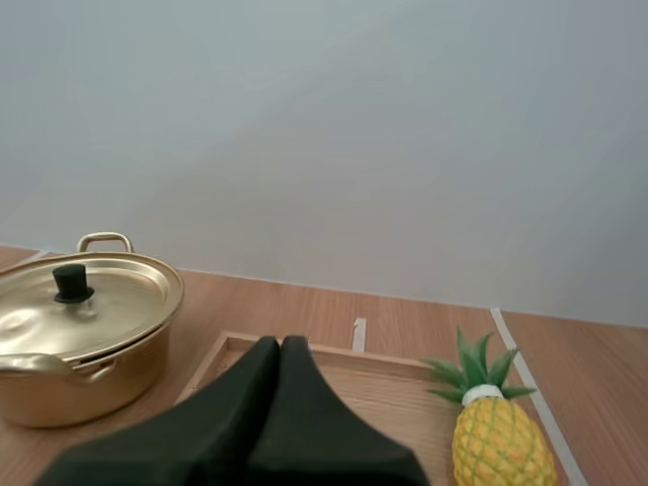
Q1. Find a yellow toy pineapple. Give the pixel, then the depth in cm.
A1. (x=496, y=439), 23 cm

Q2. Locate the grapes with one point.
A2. I can't find the grapes in this picture.

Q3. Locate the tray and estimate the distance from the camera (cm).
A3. (x=379, y=374), 36 cm

